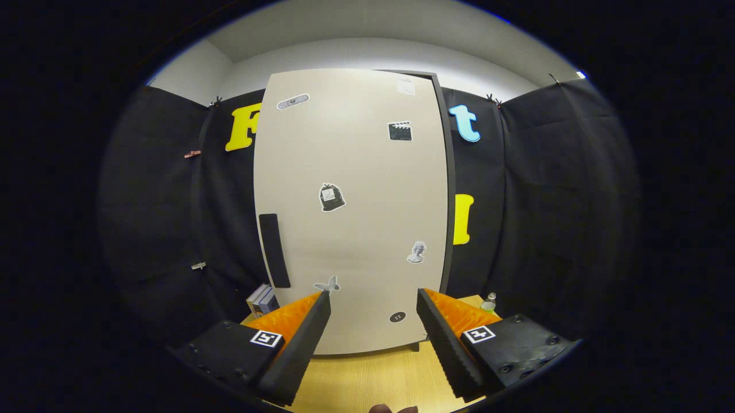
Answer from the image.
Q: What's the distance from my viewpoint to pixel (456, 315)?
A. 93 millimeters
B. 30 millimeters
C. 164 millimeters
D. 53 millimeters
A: A
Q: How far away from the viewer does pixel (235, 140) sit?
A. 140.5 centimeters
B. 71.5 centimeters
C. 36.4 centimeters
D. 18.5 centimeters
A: B
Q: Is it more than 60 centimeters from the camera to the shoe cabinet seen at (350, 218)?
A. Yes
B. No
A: B
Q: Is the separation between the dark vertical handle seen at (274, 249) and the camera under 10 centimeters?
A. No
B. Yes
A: A
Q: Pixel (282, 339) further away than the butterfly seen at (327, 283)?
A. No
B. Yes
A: A
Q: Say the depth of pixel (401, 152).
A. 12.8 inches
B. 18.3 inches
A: A
